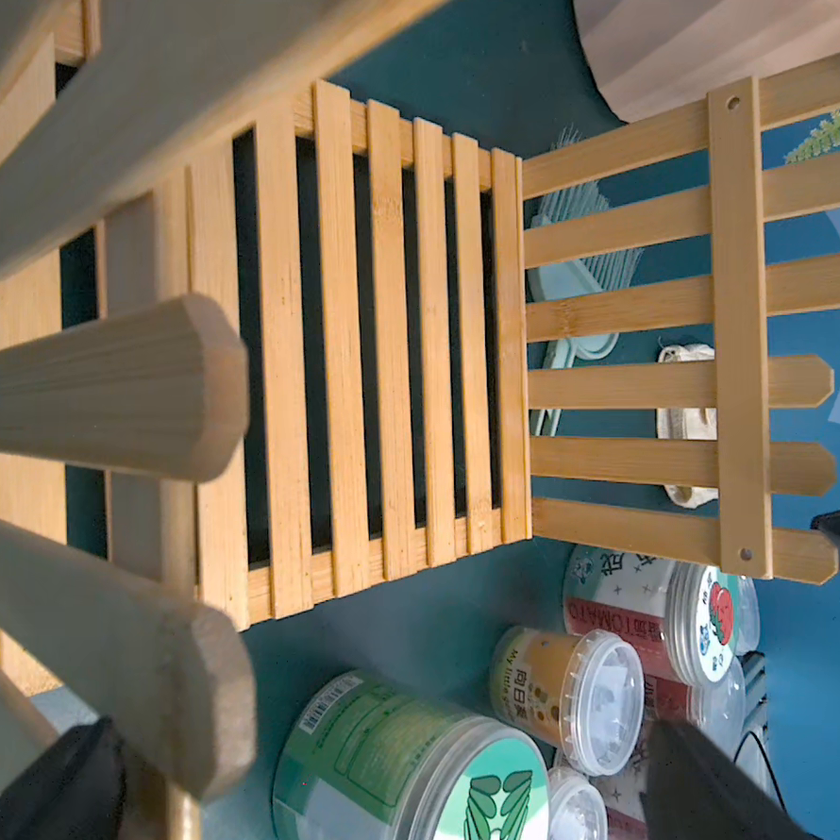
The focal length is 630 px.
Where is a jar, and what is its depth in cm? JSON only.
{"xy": [407, 784], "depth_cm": 22.5}
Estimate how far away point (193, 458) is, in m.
0.072
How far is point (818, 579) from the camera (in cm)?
27.5
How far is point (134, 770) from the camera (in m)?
0.090
